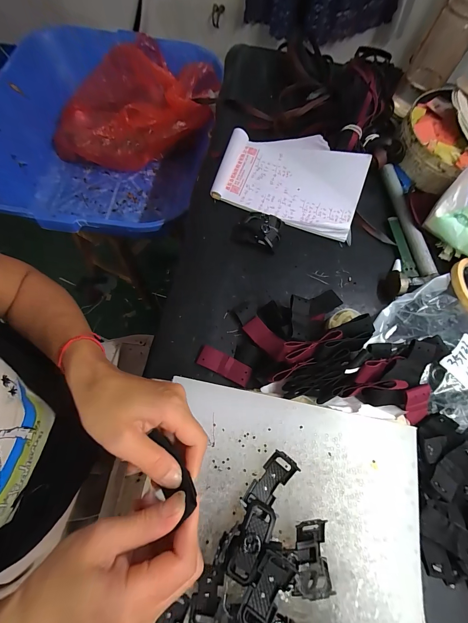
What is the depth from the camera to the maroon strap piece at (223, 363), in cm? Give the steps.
Edges: (199, 352), (249, 379)
Actual span across the view ≈ 6.9 cm
Apparent span = √((249 − 199)² + (379 − 352)²) = 57 px
Focal length ≈ 280 px
Depth = focal length × actual span / apparent span = 280 × 6.9 / 57 = 33.9 cm
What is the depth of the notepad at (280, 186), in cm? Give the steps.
Edges: (224, 153), (358, 201)
Actual span across the view ≈ 22.1 cm
Apparent span = √((358 − 224)² + (201 − 153)²) = 142 px
Depth = focal length × actual span / apparent span = 280 × 22.1 / 142 = 43.6 cm
